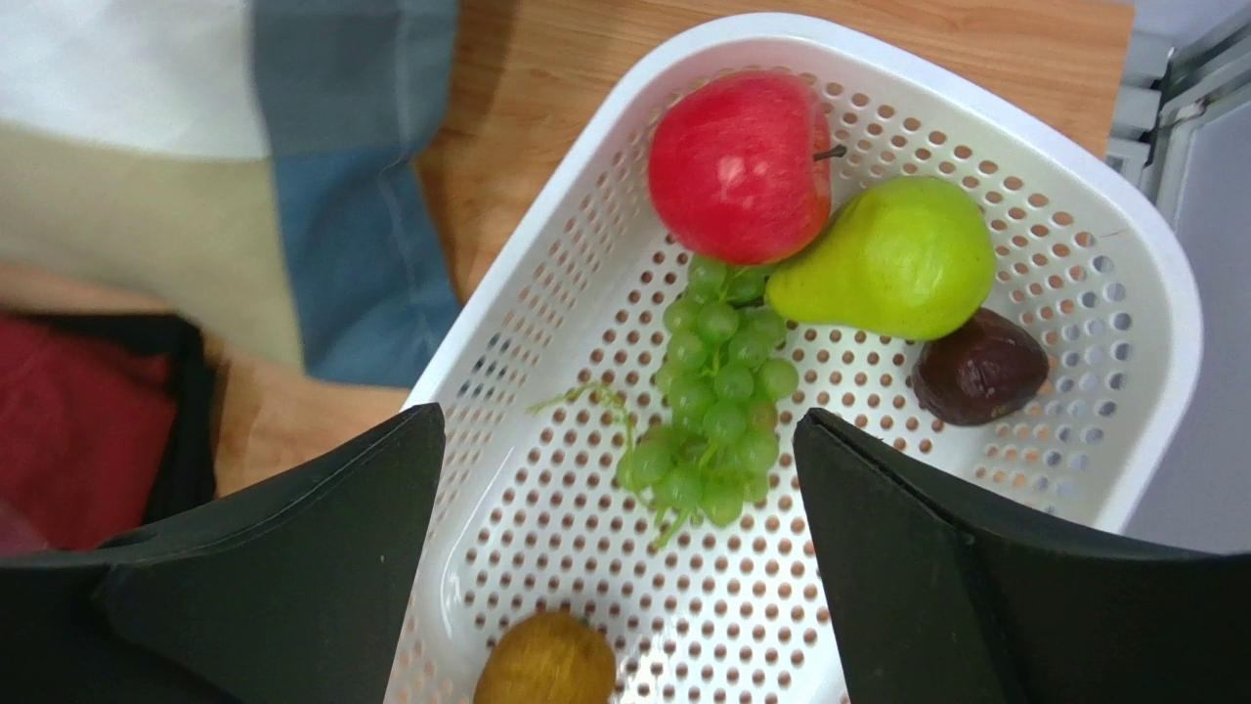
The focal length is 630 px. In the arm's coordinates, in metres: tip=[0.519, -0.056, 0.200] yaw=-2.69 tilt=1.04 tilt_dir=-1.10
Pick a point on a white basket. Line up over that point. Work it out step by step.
White basket: at (710, 614)
Spot straight below the gripper: (634, 435)
Gap right in the image ≈ 0.036 m
Gap up in the image ≈ -0.086 m
Image right, in the arm's axes = (cos(yaw), sin(yaw)) = (cos(-2.69), sin(-2.69)) = (-0.900, -0.436)
Image up, in the arm's axes = (-sin(yaw), cos(yaw)) = (0.436, -0.900)
Move = gap right · image right + gap up · image up = 0.036 · (-0.900, -0.436) + (-0.086) · (0.436, -0.900) = (-0.070, 0.062) m
Target = tip + move = (0.519, -0.056) + (-0.070, 0.062) = (0.449, 0.006) m
Length of the move = √((-0.070)² + 0.062²) = 0.094 m
Already lined up (within 0.02 m)? 0.094 ≥ 0.02, so no
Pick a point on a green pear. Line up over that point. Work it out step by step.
Green pear: at (892, 277)
Spot straight below the gripper: (634, 435)
Gap right in the image ≈ 0.104 m
Gap up in the image ≈ 0.059 m
Image right, in the arm's axes = (cos(yaw), sin(yaw)) = (cos(-2.69), sin(-2.69)) = (-0.900, -0.436)
Image up, in the arm's axes = (-sin(yaw), cos(yaw)) = (0.436, -0.900)
Move = gap right · image right + gap up · image up = 0.104 · (-0.900, -0.436) + 0.059 · (0.436, -0.900) = (-0.068, -0.098) m
Target = tip + move = (0.519, -0.056) + (-0.068, -0.098) = (0.451, -0.154) m
Length of the move = √((-0.068)² + (-0.098)²) = 0.119 m
Already lined up (within 0.02 m)? 0.119 ≥ 0.02, so no
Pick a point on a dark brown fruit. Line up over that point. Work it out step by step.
Dark brown fruit: at (979, 373)
Spot straight below the gripper: (634, 435)
Gap right in the image ≈ 0.148 m
Gap up in the image ≈ 0.024 m
Image right, in the arm's axes = (cos(yaw), sin(yaw)) = (cos(-2.69), sin(-2.69)) = (-0.900, -0.436)
Image up, in the arm's axes = (-sin(yaw), cos(yaw)) = (0.436, -0.900)
Move = gap right · image right + gap up · image up = 0.148 · (-0.900, -0.436) + 0.024 · (0.436, -0.900) = (-0.123, -0.086) m
Target = tip + move = (0.519, -0.056) + (-0.123, -0.086) = (0.396, -0.142) m
Length of the move = √((-0.123)² + (-0.086)²) = 0.150 m
Already lined up (within 0.02 m)? 0.150 ≥ 0.02, so no
